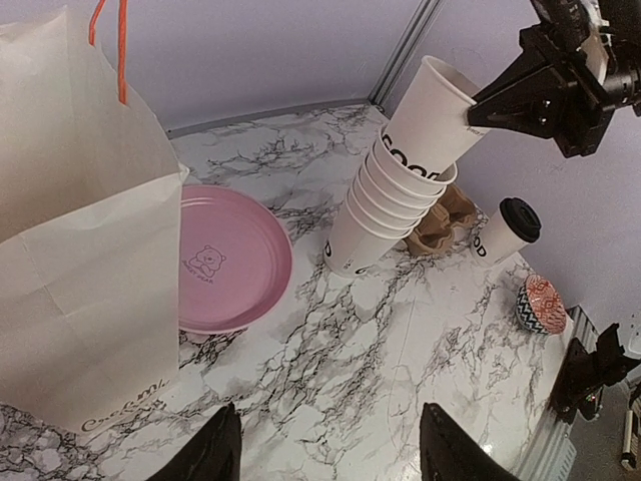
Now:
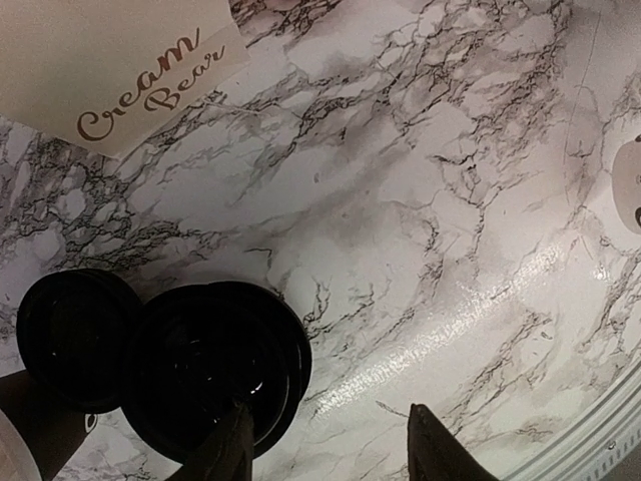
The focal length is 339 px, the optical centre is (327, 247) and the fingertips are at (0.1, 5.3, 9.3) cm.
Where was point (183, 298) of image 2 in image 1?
out of view
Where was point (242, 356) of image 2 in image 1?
out of view
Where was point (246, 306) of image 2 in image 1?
out of view
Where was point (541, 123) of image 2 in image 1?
[369, 402]
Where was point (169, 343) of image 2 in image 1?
out of view
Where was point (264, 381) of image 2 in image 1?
out of view
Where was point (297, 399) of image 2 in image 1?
out of view
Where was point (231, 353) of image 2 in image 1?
out of view
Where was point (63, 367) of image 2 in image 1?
out of view
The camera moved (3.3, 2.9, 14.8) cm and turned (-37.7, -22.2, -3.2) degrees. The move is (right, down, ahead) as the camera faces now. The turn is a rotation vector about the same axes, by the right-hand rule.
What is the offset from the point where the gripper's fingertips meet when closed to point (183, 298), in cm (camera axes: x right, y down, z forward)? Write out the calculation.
Same point in image 1: out of view, so can't triangulate
Depth by eye ≈ 14.6 cm
Right of the camera ≈ -6.6 cm
Down from the camera ≈ 2.3 cm
From the fingertips = (right, down, depth) − fingertips = (-6.6, 2.3, 14.6) − (0.1, 5.3, 9.3) = (-6.7, -3.0, 5.3) cm
If I closed now, would that point be between the fingertips? no
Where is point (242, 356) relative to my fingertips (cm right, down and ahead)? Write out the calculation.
Same point in image 1: out of view, so can't triangulate
Depth by eye ≈ 16.2 cm
Right of the camera ≈ -4.3 cm
Down from the camera ≈ 5.5 cm
From the fingertips = (right, down, depth) − fingertips = (-4.3, 5.5, 16.2) − (0.1, 5.3, 9.3) = (-4.4, 0.2, 6.9) cm
If I closed now, would that point be between the fingertips? no
